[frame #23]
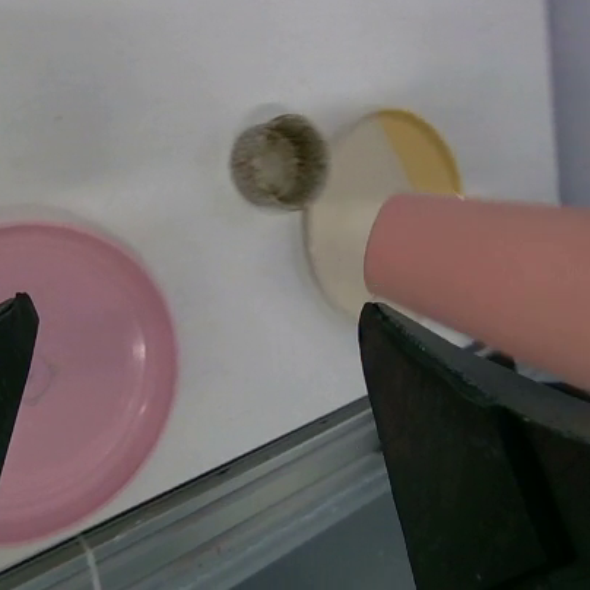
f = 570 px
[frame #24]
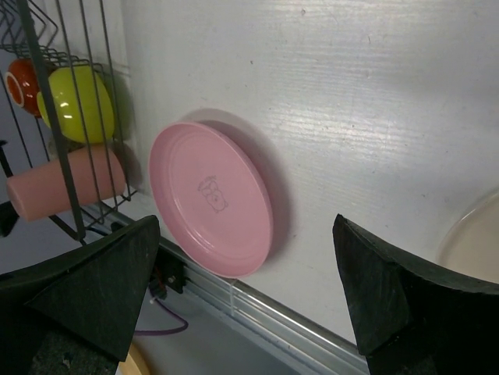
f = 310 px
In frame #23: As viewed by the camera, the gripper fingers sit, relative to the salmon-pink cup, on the left.
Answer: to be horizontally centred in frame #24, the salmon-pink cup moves right.
